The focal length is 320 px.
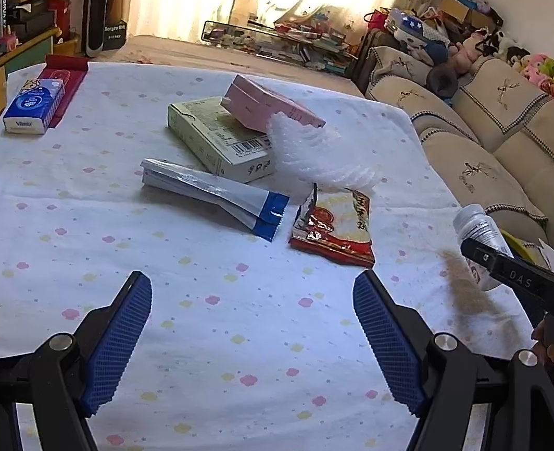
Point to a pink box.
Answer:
(273, 104)

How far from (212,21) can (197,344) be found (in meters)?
2.72

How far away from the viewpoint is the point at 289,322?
22.4 centimetres

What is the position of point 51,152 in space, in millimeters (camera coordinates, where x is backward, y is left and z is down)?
(-255, 222, -68)

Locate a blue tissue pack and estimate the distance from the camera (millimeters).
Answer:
(33, 109), 250 millimeters

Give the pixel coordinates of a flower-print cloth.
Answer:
(148, 349)

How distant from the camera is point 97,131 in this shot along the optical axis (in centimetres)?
29.6

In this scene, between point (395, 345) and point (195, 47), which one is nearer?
point (395, 345)

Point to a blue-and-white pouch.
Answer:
(215,192)

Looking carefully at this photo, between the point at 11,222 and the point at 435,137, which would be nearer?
the point at 11,222

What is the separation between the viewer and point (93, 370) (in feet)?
0.21

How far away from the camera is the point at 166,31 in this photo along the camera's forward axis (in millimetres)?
2290

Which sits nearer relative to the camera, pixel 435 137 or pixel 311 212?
pixel 311 212

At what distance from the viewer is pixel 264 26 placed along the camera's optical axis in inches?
91.33

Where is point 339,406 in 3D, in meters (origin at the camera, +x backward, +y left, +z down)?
(-0.189, -0.044, 0.122)

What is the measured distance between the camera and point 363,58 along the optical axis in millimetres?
2308

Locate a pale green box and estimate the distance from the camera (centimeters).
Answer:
[215, 135], 29.8 centimeters

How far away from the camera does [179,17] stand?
223.4 centimetres

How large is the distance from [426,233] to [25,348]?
0.39 meters

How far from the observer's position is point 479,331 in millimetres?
267

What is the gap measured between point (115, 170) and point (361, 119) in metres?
0.37

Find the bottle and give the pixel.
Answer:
(478, 226)

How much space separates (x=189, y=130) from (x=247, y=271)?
0.521 ft
